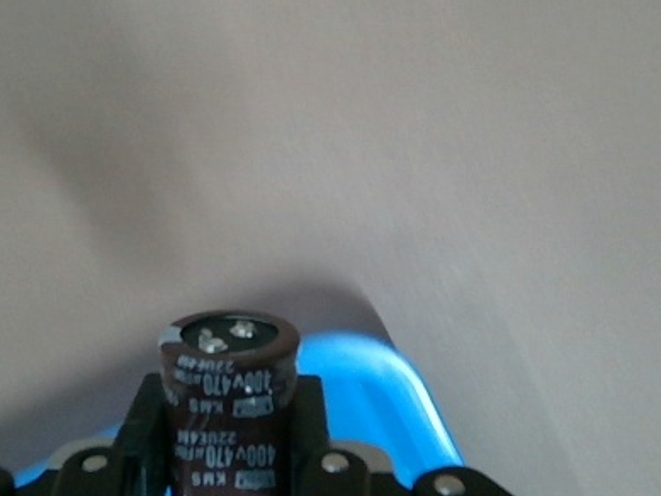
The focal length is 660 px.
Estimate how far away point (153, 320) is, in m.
0.261
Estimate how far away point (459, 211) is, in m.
0.259
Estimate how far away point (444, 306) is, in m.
0.268
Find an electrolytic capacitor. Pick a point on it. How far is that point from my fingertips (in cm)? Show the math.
Where the fingertips would meet: at (230, 436), depth ≈ 16.4 cm
Electrolytic capacitor: at (226, 362), depth ≈ 12.6 cm
Ahead = object depth − fingertip depth = 12.6 − 16.4 = -3.8 cm
Right of the fingertips ≈ 0.2 cm
Down from the fingertips ≈ -2.9 cm
Distance = √(ahead² + right² + down²) = √((-3.8)² + 0.2² + (-2.9)²) = 4.8 cm
